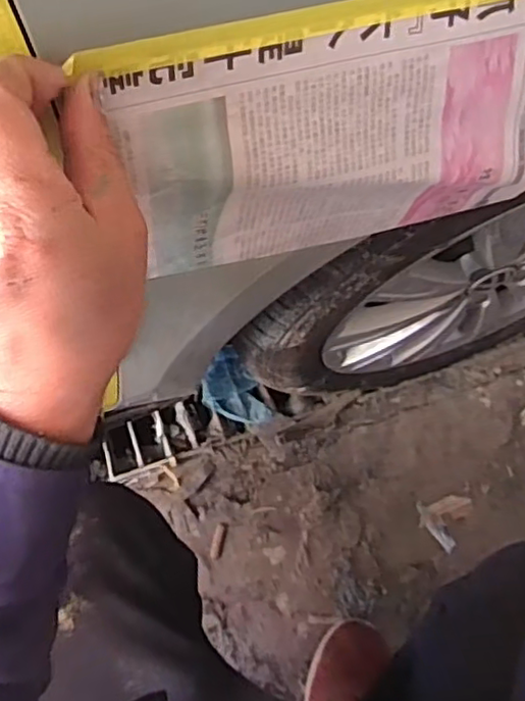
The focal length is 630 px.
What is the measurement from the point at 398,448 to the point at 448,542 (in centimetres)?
13.2

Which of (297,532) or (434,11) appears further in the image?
(297,532)

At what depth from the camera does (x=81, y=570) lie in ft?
2.005

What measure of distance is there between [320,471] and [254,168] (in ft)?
2.319

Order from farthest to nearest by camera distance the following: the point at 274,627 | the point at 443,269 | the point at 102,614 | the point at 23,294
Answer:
the point at 274,627 > the point at 443,269 > the point at 102,614 > the point at 23,294

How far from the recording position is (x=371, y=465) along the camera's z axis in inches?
38.47

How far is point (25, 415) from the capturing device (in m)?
0.251

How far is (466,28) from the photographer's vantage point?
306mm

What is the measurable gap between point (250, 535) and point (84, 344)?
73.4cm

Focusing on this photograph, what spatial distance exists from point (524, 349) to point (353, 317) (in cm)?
48.1

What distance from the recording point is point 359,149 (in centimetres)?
32.8

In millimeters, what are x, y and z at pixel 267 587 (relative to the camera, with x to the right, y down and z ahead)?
(1, 300, 914)

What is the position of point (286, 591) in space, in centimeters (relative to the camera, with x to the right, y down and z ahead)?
(2.6, 30.4, 91.4)

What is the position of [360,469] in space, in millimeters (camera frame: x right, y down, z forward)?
(135, 160, 973)

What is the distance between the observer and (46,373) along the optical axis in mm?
243

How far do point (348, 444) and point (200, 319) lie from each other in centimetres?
54.3

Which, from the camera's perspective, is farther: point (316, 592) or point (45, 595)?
point (316, 592)

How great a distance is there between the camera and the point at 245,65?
27.4cm

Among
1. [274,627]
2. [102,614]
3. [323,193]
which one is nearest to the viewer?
[323,193]

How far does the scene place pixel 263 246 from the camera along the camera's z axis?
40.6cm

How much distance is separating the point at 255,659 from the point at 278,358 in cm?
41.7

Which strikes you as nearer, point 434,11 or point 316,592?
point 434,11

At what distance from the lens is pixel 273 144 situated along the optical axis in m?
0.307
